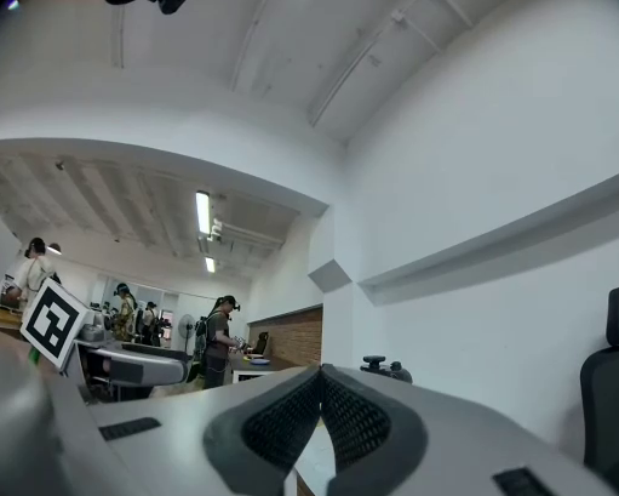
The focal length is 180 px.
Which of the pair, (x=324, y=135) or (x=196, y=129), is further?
(x=324, y=135)

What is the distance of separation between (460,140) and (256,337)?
499.3cm

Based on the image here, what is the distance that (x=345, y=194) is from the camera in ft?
4.93

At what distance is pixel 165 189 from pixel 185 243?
2.12 meters

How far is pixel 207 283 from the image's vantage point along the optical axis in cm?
533.1

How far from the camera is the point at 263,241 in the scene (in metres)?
3.34

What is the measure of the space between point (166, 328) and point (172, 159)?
222.94 inches

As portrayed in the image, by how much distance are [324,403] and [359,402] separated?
34mm

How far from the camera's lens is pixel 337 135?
1879 mm

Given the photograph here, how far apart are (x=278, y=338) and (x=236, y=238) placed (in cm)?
192.0

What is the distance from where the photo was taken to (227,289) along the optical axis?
18.068ft

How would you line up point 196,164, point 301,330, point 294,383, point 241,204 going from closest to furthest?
point 294,383
point 196,164
point 301,330
point 241,204

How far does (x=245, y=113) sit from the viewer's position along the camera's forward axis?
147.3 centimetres

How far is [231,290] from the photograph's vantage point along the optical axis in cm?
555.1

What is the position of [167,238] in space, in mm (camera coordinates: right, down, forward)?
(-3815, -355, 4340)

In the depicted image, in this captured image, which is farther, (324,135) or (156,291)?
(156,291)

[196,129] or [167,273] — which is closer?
[196,129]

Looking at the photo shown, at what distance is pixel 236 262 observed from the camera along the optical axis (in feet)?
15.80

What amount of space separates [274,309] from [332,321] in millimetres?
1870

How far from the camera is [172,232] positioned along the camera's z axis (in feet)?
13.32

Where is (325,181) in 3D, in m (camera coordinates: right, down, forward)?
(0.130, -0.577, 1.550)

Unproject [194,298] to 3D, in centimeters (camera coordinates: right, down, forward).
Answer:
(-353.0, 145.4, 496.9)

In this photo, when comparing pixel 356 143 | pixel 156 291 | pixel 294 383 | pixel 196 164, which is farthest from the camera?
pixel 156 291
